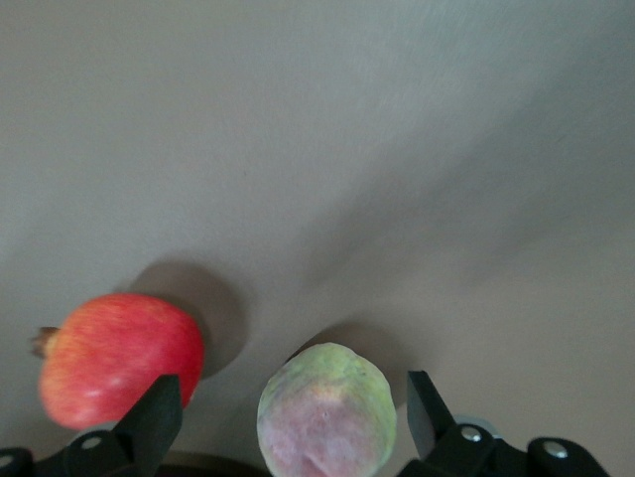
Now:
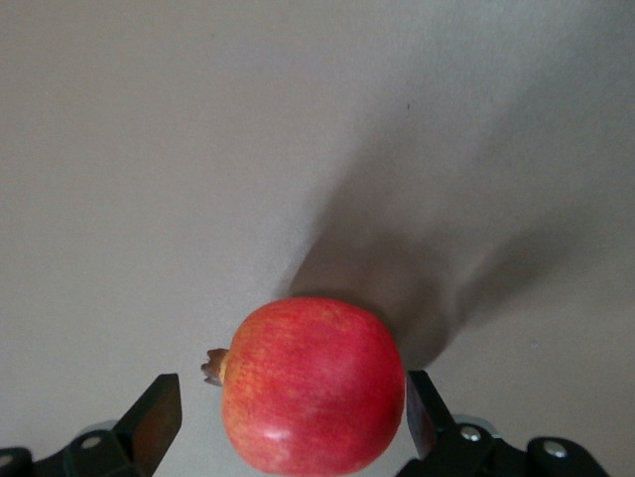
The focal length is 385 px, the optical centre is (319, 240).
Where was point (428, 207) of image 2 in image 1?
[246, 245]
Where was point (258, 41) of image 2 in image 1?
[145, 94]
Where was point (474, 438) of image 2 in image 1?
on the gripper
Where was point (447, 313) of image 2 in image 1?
[247, 324]
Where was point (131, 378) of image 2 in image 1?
out of view
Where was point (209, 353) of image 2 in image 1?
[42, 329]
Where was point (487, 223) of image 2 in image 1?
[282, 264]
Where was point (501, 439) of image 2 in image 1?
on the gripper
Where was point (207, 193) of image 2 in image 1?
[73, 196]
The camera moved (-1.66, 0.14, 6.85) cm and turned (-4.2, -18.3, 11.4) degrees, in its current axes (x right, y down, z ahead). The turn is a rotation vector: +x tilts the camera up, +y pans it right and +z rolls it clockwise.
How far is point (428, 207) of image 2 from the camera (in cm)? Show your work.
Match in image 1: (246, 245)
Lens distortion: small
With the camera's turn undone = (246, 245) rotated by (4.2, 18.3, -11.4) degrees = (369, 219)
Disparity in x = 369 - 428 = -59 px
Pixels from centre = 369 - 319 = 50 px
Depth = (focal length * move right - pixels from centre * move ahead) / disparity = (385 * (-1.66) - 50 * 6.85) / (-59) = (-639.1 - 342.5) / (-59) = -981.6 / (-59) = 16.6 cm
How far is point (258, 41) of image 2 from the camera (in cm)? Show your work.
Match in image 1: (145, 94)
Lens distortion: small
With the camera's turn undone = (145, 94) rotated by (4.2, 18.3, -11.4) degrees = (250, 100)
Disparity in y = 100 - 41 = 59 px
Pixels from centre = 100 - 240 = -140 px
Depth = (focal length * move down - pixels from centre * move ahead) / disparity = (385 * 0.14 - (-140) * 6.85) / 59 = (53.9 - (-959)) / 59 = 1012.9 / 59 = 17.2 cm
